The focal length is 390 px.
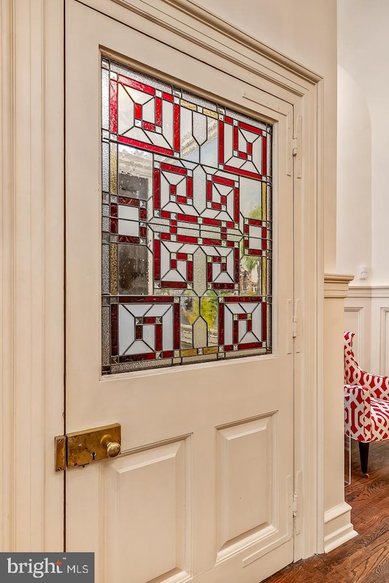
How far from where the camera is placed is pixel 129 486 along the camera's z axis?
120 cm

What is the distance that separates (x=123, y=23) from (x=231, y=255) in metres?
0.81

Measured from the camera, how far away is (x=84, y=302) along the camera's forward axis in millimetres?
1109

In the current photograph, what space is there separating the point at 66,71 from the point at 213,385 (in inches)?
42.3

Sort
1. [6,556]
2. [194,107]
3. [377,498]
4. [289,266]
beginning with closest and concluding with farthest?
[6,556]
[194,107]
[289,266]
[377,498]

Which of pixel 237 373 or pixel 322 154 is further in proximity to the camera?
pixel 322 154

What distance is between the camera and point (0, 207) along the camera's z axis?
98 cm

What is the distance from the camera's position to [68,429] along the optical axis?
3.55 ft

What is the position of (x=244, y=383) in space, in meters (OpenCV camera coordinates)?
(0.19, 0.35, 1.49)

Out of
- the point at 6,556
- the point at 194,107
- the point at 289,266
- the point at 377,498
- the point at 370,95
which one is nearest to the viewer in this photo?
the point at 6,556

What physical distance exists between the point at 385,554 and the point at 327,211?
1.53 m

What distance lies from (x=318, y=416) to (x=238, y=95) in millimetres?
1361

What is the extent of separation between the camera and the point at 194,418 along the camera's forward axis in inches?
53.0

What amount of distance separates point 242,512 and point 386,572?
2.23 ft

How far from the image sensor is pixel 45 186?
1.04 meters

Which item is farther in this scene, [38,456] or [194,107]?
[194,107]

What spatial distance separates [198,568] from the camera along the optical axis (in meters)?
1.35

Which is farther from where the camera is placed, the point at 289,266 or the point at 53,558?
the point at 289,266

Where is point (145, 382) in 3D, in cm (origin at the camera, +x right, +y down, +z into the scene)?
(-15, 29, 123)

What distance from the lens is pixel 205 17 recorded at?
1.33m

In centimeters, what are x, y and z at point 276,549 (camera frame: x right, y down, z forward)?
(33, 105, 159)

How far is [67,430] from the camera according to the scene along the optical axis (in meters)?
1.08

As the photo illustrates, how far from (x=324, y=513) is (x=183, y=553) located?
761mm
